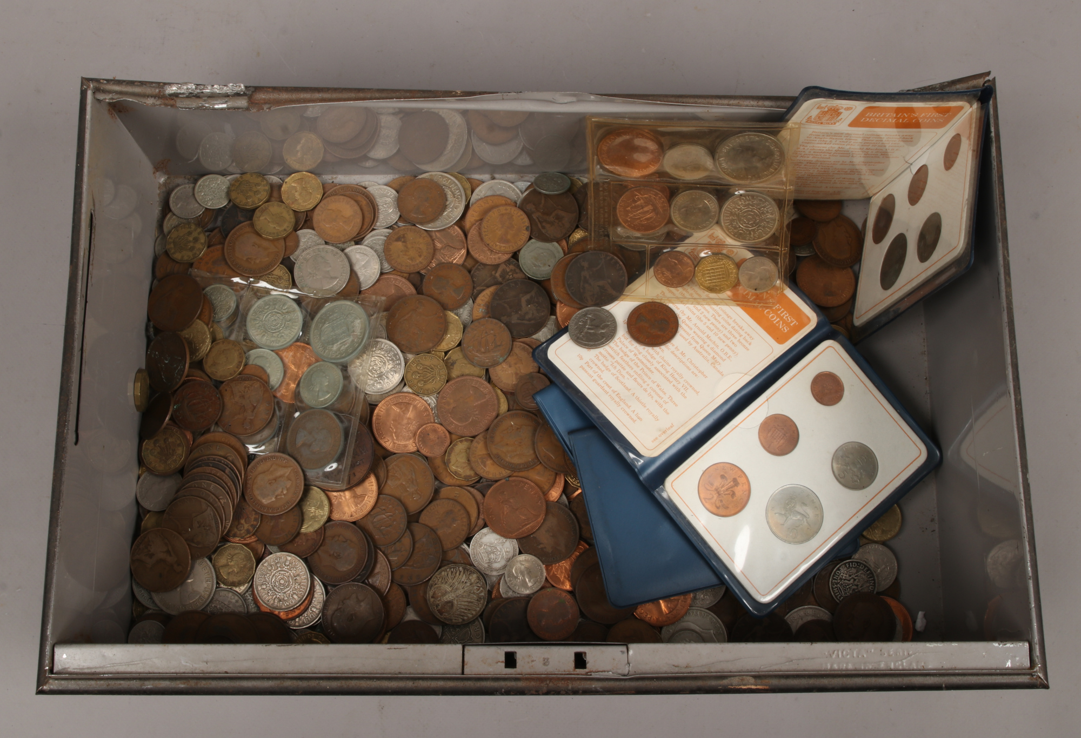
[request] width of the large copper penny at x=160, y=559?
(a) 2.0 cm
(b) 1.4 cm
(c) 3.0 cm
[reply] c
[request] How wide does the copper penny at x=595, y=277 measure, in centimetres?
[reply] 3.1 cm.
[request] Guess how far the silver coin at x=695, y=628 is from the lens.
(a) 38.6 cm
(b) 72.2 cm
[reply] a
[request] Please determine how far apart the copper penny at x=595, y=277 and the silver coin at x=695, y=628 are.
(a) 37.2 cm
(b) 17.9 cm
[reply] b
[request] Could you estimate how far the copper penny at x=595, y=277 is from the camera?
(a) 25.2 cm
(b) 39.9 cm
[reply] b
